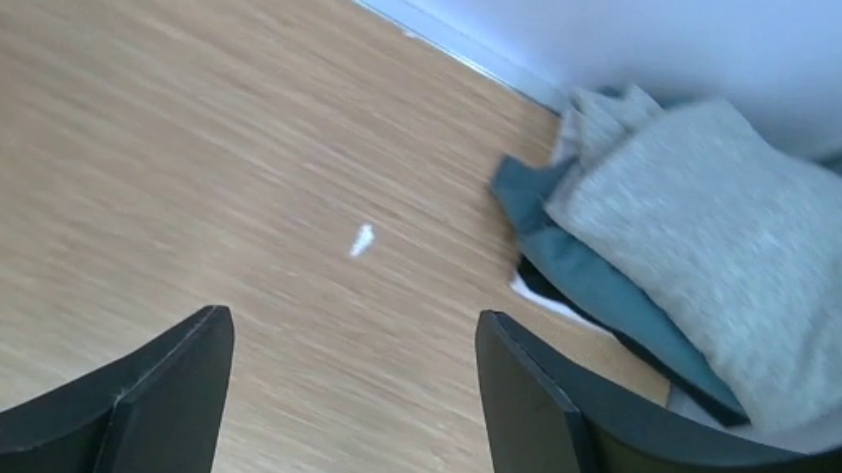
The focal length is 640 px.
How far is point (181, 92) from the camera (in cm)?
47.9
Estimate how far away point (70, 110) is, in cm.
45.3
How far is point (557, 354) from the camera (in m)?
0.11
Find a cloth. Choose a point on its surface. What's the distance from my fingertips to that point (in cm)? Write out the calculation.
Where the fingertips would meet: at (349, 324), depth ≈ 14.9 cm
Cloth: at (748, 240), depth ≈ 40.4 cm
Forward = object depth - fingertip depth = 40.4 - 14.9 = 25.5 cm
Right of the fingertips ≈ 24.9 cm
Down from the fingertips ≈ -2.2 cm
Total distance = √(forward² + right² + down²) = √(25.5² + 24.9² + (-2.2)²) = 35.7 cm
